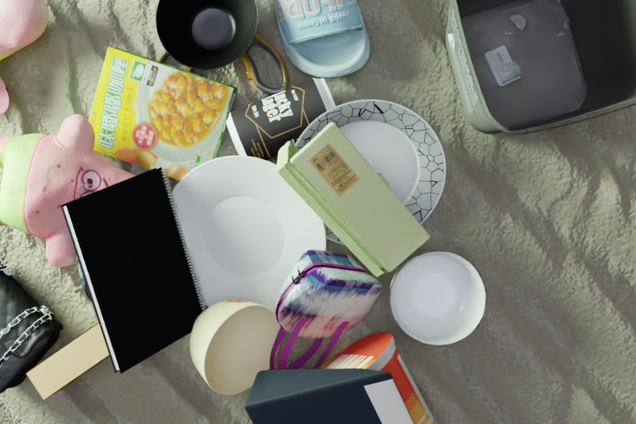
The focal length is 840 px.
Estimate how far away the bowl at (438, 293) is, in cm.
101.2
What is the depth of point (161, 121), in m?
1.04
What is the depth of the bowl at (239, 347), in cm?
102.9
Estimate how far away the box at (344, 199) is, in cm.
98.7
